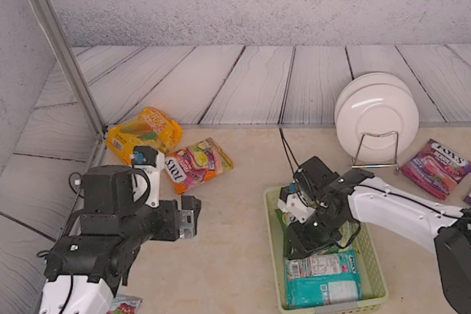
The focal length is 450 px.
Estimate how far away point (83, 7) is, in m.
1.002
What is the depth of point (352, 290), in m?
0.904
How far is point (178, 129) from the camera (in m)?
1.184
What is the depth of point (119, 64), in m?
1.118
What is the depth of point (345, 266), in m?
0.931
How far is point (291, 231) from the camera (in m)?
0.844
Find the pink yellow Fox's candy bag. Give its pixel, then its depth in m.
(186, 167), 1.121 m
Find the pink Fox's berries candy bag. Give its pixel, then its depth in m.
(436, 169), 1.110 m
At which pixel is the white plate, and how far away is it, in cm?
(377, 114), 104.0 cm
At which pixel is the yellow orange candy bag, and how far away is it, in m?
(153, 129), 1.174 m
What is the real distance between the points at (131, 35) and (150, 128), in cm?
24.2
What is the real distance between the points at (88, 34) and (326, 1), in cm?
56.1
